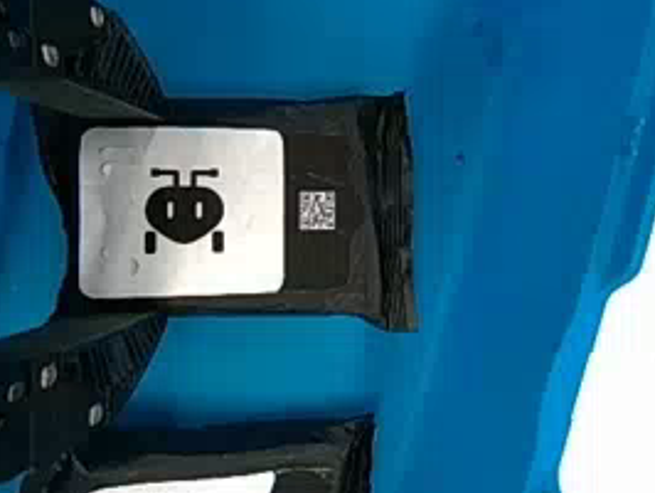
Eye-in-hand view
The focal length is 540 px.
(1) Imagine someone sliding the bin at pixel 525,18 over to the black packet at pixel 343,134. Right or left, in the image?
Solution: Left.
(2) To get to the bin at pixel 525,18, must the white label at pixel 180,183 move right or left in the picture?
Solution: Right.
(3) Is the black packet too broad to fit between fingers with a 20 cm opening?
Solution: No.
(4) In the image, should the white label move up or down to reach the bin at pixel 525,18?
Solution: Up.
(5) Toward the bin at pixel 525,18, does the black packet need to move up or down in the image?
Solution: Up.
